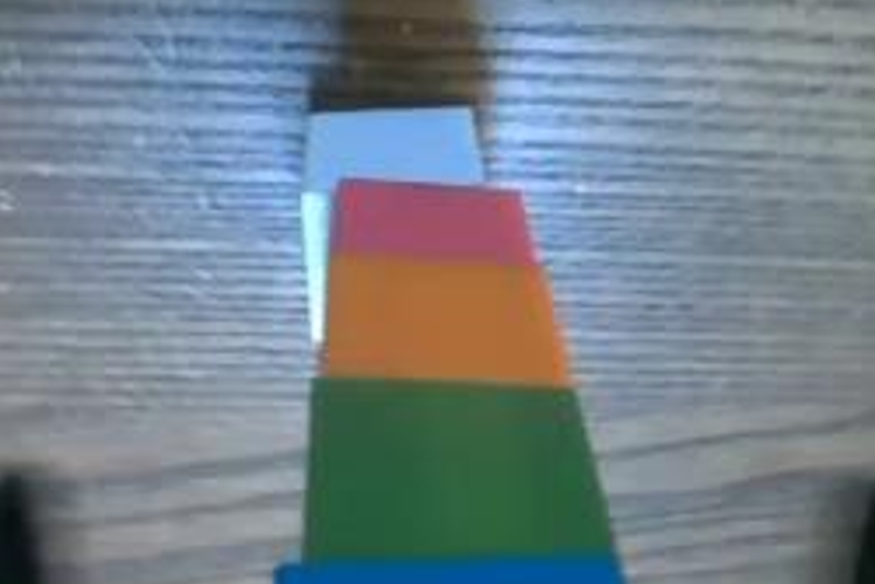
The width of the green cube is 2.3 centimeters.
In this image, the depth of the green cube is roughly 9.2 centimeters.
